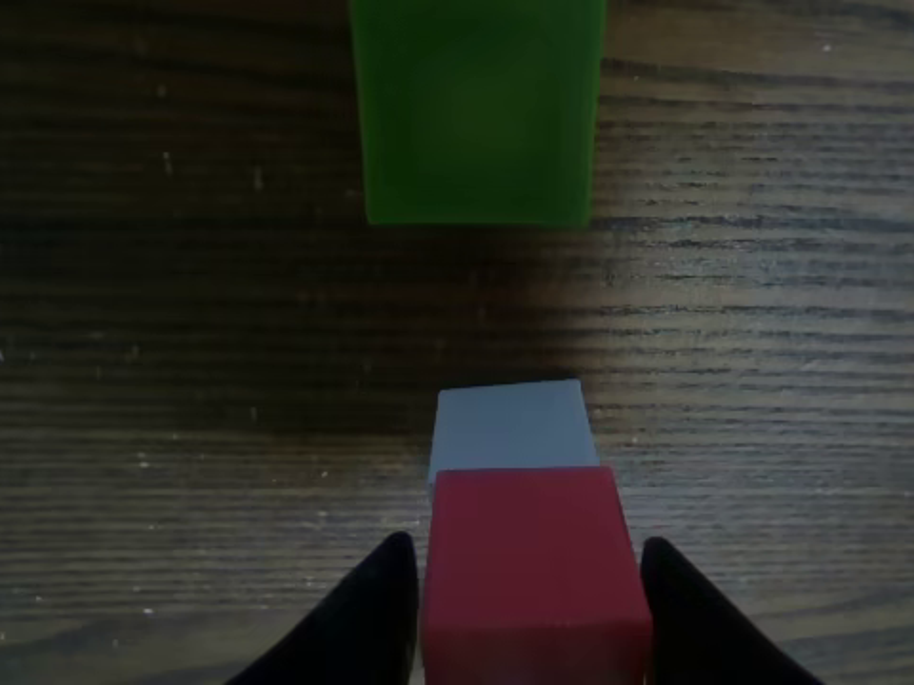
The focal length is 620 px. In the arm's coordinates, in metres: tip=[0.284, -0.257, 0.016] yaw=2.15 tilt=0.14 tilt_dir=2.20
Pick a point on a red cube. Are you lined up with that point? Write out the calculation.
Red cube: pixel (536, 587)
Where the gripper would land: (516, 464)
Gap right in the image ~ -0.001 m
Gap up in the image ~ 0.017 m, after correcting for the viewing angle (in raw pixels, the point is below the landing spot)
Image right, in the arm's axes = (cos(yaw), sin(yaw)) = (cos(2.15), sin(2.15)) = (-0.547, 0.837)
Image up, in the arm's axes = (-sin(yaw), cos(yaw)) = (-0.837, -0.547)
Move = gap right * image right + gap up * image up = -0.001 * (-0.547, 0.837) + 0.017 * (-0.837, -0.547) = (-0.014, -0.010) m
New position = tip + move = (0.284, -0.257) + (-0.014, -0.010) = (0.270, -0.267) m
Length of the move = sqrt((-0.014)**2 + (-0.010)**2) = 0.017 m
Lined up (within 0.02 m)? 0.017 < 0.02, so yes
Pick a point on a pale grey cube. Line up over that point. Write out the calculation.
Pale grey cube: pixel (511, 429)
Where the gripper would land: (516, 464)
Gap right in the image ~ -0.001 m
Gap up in the image ~ 0.016 m
Image right, in the arm's axes = (cos(yaw), sin(yaw)) = (cos(2.15), sin(2.15)) = (-0.547, 0.837)
Image up, in the arm's axes = (-sin(yaw), cos(yaw)) = (-0.837, -0.547)
Move = gap right * image right + gap up * image up = -0.001 * (-0.547, 0.837) + 0.016 * (-0.837, -0.547) = (-0.013, -0.010) m
New position = tip + move = (0.284, -0.257) + (-0.013, -0.010) = (0.271, -0.267) m
Length of the move = sqrt((-0.013)**2 + (-0.010)**2) = 0.016 m
Already lined up (within 0.02 m)? 0.016 < 0.02, so yes
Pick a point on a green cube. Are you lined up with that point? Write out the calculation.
Green cube: pixel (475, 107)
Where the gripper would land: (516, 464)
Gap right in the image ~ -0.004 m
Gap up in the image ~ 0.068 m
Image right, in the arm's axes = (cos(yaw), sin(yaw)) = (cos(2.15), sin(2.15)) = (-0.547, 0.837)
Image up, in the arm's axes = (-sin(yaw), cos(yaw)) = (-0.837, -0.547)
Move = gap right * image right + gap up * image up = -0.004 * (-0.547, 0.837) + 0.068 * (-0.837, -0.547) = (-0.055, -0.041) m
New position = tip + move = (0.284, -0.257) + (-0.055, -0.041) = (0.229, -0.298) m
Length of the move = sqrt((-0.055)**2 + (-0.041)**2) = 0.069 m
Lined up (within 0.02 m)? 0.069 >= 0.02, so no
